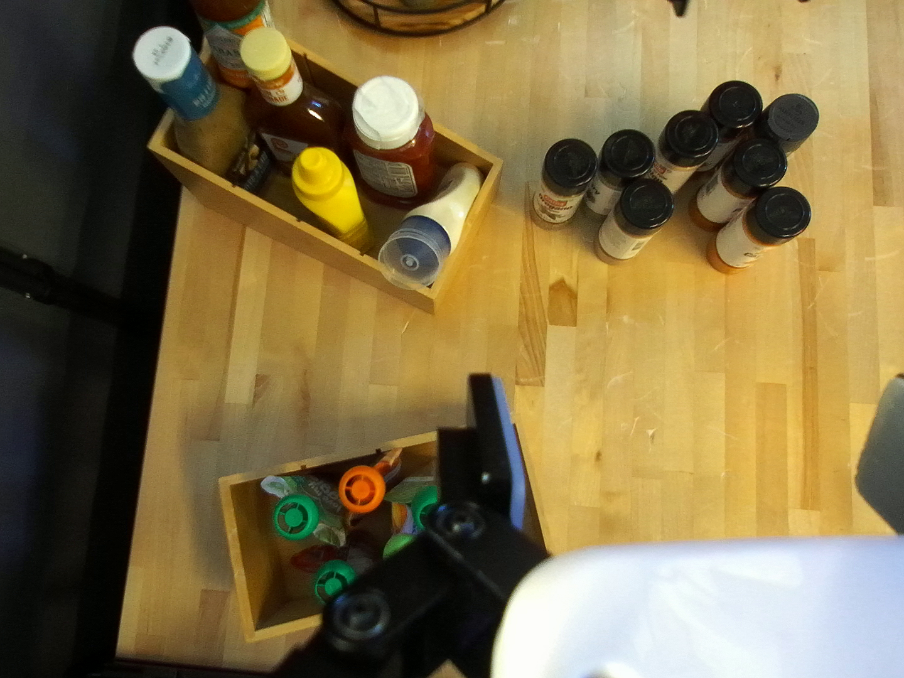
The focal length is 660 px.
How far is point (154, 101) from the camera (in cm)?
91.5
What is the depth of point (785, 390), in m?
0.619
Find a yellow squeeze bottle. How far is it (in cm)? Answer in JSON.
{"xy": [325, 189], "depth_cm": 52.3}
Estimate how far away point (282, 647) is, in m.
0.606
